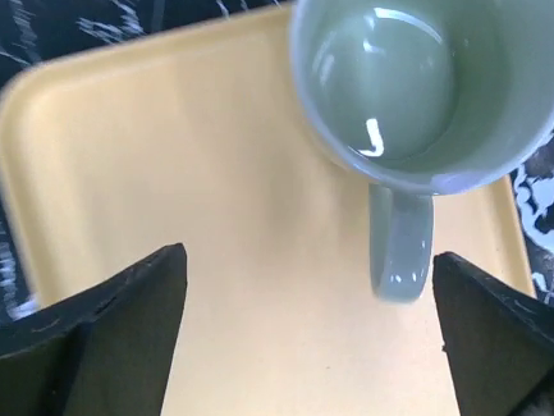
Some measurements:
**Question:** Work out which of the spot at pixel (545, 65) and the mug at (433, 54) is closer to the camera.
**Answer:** the spot at pixel (545, 65)

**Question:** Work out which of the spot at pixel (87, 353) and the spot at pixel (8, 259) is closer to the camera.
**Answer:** the spot at pixel (87, 353)

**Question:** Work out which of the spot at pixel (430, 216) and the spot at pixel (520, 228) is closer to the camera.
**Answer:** the spot at pixel (430, 216)

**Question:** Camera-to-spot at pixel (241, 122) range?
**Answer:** Somewhere near 0.233 m.

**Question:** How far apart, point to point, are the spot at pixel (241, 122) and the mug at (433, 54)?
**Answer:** Estimated: 0.093 m.

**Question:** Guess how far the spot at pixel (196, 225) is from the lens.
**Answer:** Close to 0.237 m.

